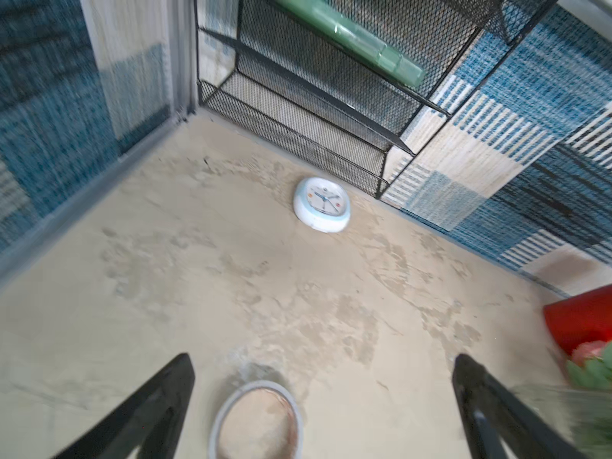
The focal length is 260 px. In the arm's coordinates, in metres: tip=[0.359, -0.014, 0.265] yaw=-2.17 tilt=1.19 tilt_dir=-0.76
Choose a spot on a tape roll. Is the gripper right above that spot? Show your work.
Tape roll: at (255, 421)
Where the gripper would land: (242, 419)
Offset right in the image ≈ 0.014 m
Offset up in the image ≈ 0.000 m
Image right, in the arm's axes = (cos(yaw), sin(yaw)) = (cos(-2.17), sin(-2.17)) = (-0.564, -0.826)
Image up, in the arm's axes = (-sin(yaw), cos(yaw)) = (0.826, -0.564)
Move = offset right * image right + offset up * image up = 0.014 * (-0.564, -0.826) + 0.000 * (0.826, -0.564) = (-0.008, -0.012) m
Target = tip + move = (0.359, -0.014) + (-0.008, -0.012) = (0.351, -0.026) m
Length of the move = sqrt((-0.008)^2 + (-0.012)^2) = 0.014 m
Lined up (within 0.02 m)? 0.014 < 0.02, so yes
